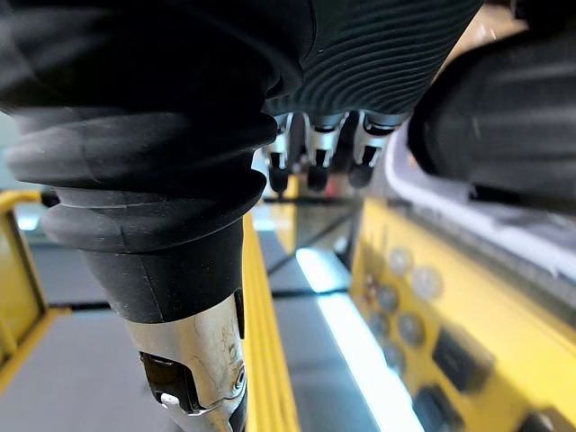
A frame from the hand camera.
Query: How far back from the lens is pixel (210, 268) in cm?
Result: Its depth is about 7.6 cm.
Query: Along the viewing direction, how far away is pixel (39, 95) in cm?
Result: Depth: 4.3 cm.
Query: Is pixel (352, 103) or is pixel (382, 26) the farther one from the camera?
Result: Looks like pixel (352, 103).
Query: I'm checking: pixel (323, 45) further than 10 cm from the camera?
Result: No.
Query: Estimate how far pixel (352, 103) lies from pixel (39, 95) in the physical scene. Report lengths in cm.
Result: The distance is about 7.9 cm.
